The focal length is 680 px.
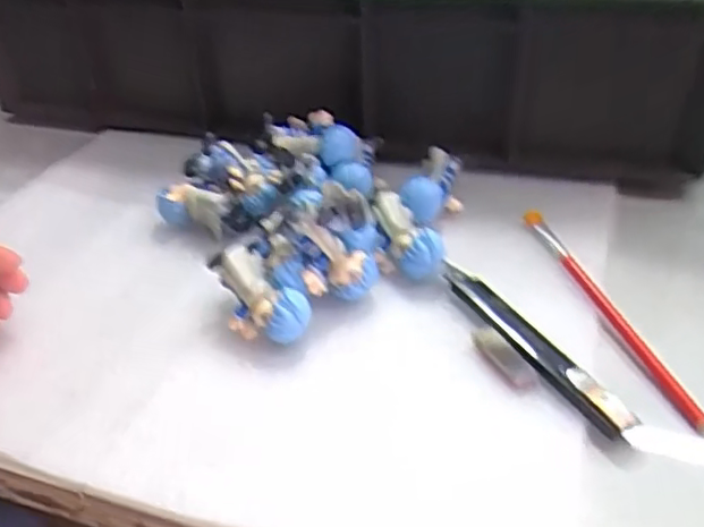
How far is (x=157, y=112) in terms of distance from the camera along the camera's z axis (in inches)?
22.47

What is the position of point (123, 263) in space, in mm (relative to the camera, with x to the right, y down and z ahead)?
(-143, 0, 421)

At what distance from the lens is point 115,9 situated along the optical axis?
49.8 cm

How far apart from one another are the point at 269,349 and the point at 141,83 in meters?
0.306

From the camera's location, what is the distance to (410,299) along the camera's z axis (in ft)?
1.239

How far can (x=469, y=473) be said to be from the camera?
0.930ft

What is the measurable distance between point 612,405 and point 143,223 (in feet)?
1.002

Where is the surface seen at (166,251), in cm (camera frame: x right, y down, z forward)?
(-11.7, -0.8, 42.6)

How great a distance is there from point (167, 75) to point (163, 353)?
26.5 centimetres

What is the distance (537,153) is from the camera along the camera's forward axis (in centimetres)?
47.8

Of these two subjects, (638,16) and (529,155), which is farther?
(529,155)

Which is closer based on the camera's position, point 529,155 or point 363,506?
point 363,506

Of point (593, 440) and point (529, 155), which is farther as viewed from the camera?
point (529, 155)

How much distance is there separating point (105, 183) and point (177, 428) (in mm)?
264

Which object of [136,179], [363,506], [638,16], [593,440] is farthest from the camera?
[136,179]

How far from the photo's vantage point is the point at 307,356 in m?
0.341

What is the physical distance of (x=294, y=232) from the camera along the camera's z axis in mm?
363

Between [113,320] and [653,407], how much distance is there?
27.8 cm

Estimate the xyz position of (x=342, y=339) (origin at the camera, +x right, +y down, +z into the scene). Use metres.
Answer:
(-0.005, 0.039, 0.351)

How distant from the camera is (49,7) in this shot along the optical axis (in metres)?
0.526

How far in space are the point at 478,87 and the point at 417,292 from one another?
0.219 meters

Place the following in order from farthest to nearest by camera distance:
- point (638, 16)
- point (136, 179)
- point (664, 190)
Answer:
1. point (136, 179)
2. point (664, 190)
3. point (638, 16)

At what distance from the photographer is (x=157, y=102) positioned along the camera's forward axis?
56.3cm
